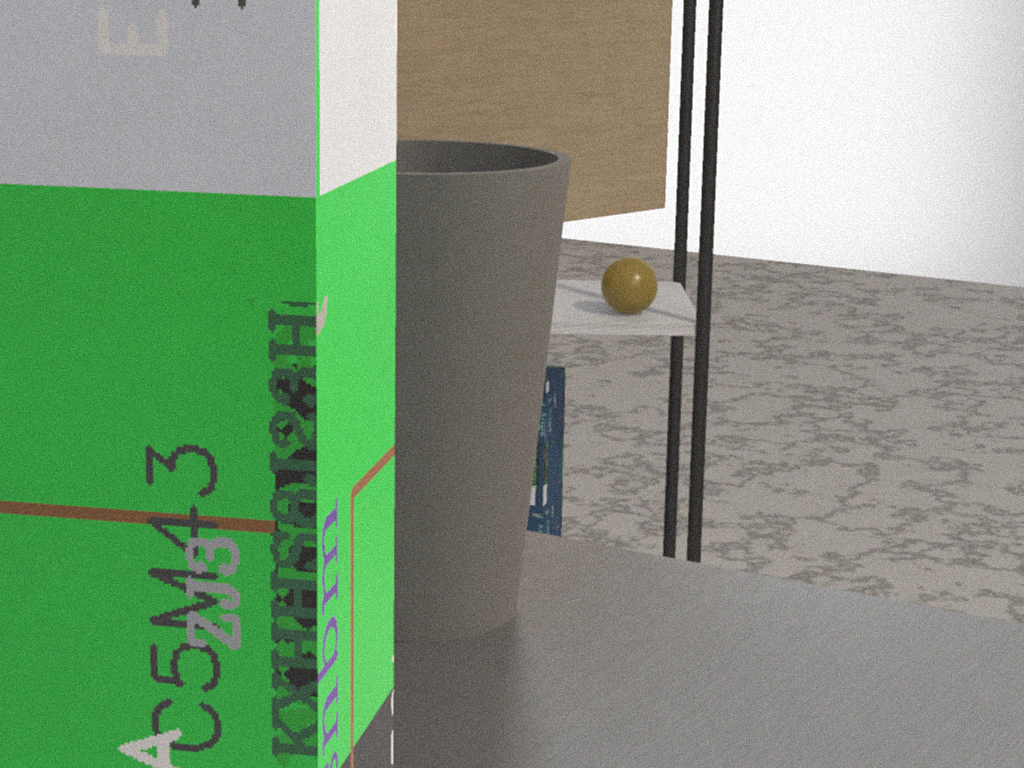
(1) Report the point-to-point distance between the surface at (75,275) and the surface at (342,691). I need it in cm.
Solution: roughly 6.0 centimeters
(2) The surface at (97,413) to the surface at (530,534), how far in cm?
Solution: roughly 33.9 centimeters
(3) What is the depth value of the surface at (97,413) in cm?
Solution: roughly 23.1 centimeters
(4) Using depth, how far is the surface at (917,502) from the surface at (137,558) in cm?
Solution: roughly 290.7 centimeters
(5) Farther one, the surface at (389,530) or the surface at (917,502)?
Solution: the surface at (917,502)
(6) Compute the depth of the surface at (75,275) in camera coordinates. I need it in cm.
Solution: roughly 22.8 centimeters
(7) Looking at this photo, what's the depth of the surface at (530,534) in cm?
Solution: roughly 56.3 centimeters
